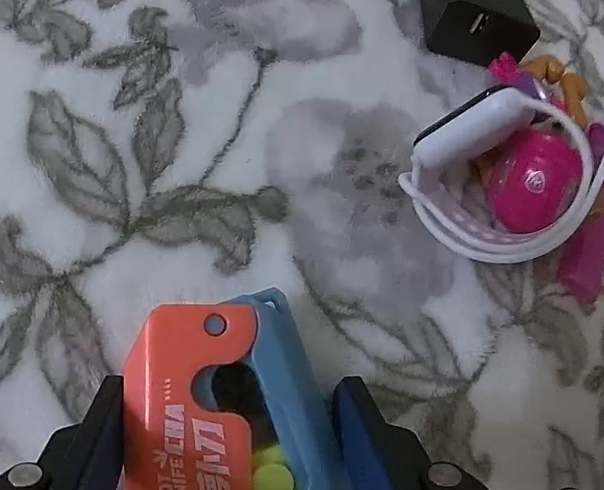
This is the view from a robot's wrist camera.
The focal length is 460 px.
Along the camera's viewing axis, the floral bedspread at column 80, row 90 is 13.7 centimeters out.
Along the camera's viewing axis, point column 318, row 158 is 14.8 centimeters out.
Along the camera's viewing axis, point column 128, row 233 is 12.8 centimeters out.
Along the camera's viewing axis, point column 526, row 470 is 13.5 centimeters out.
